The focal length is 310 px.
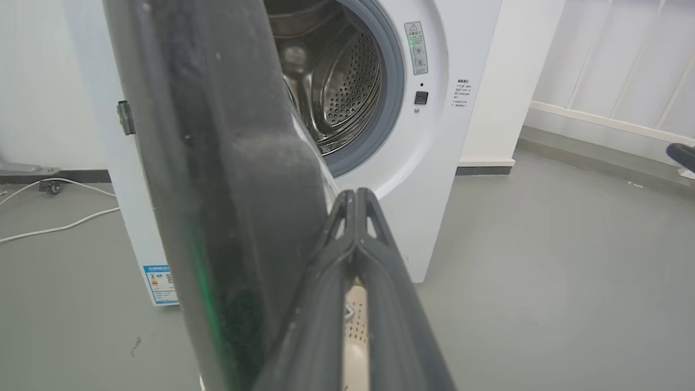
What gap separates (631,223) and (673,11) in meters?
1.01

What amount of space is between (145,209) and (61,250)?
525 mm

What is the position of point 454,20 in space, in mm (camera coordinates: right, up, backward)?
(164, 269, -450)

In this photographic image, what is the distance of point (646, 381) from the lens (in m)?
0.61

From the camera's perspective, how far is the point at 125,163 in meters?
0.49

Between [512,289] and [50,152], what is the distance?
4.882 ft

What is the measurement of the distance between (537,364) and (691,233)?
3.313 feet

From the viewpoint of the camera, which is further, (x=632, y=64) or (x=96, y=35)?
(x=632, y=64)

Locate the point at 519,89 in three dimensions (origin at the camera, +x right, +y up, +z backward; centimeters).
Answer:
(67.7, 42.2, -116.5)

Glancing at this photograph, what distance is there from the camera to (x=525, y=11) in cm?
100.5

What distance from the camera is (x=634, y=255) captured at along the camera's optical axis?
94.0cm

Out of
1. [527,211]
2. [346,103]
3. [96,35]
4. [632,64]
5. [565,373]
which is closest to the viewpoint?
[96,35]

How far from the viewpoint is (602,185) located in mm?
1343

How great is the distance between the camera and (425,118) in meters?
0.55

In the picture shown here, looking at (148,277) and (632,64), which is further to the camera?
(632,64)

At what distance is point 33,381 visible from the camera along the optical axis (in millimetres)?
559

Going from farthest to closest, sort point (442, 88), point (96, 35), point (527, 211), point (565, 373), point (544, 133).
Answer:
point (544, 133) → point (527, 211) → point (565, 373) → point (442, 88) → point (96, 35)

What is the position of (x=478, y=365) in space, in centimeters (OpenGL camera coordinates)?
(26.7, -34.6, -63.2)

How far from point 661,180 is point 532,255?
1.03 metres

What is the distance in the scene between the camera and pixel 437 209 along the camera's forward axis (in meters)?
0.65

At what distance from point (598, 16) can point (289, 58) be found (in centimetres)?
161.7

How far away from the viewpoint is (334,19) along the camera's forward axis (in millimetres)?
775

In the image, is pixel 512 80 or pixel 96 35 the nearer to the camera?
pixel 96 35
